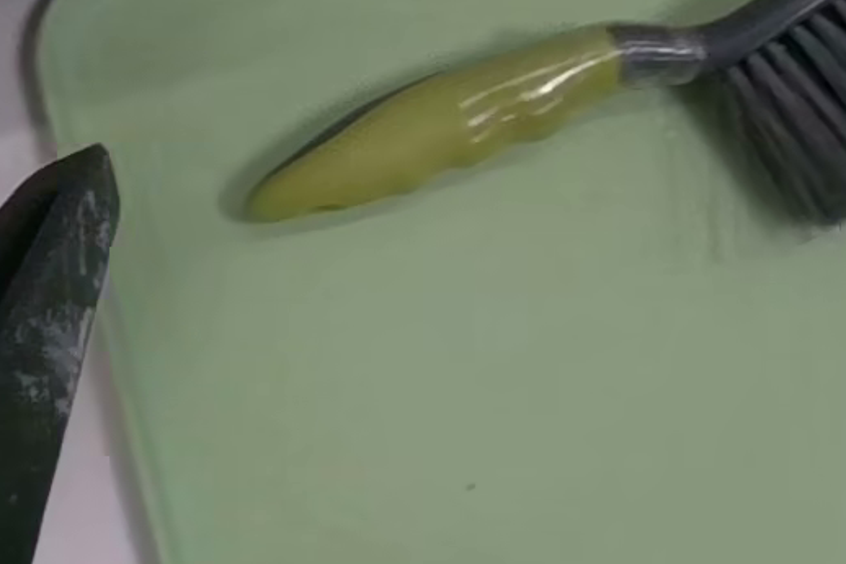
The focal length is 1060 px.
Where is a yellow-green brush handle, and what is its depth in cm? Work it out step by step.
Pixel: (498, 103)
Edge pixels: (248, 203), (619, 53)
Size in the image = √((619 − 248)² + (203 − 53)²) = 400 px
True size ≈ 11.6 cm
Distance = focal length × true size ÷ size in the image = 1060 × 11.6 ÷ 400 = 30.7 cm
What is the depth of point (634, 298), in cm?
32.6
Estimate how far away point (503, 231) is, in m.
0.325
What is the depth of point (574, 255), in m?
0.327
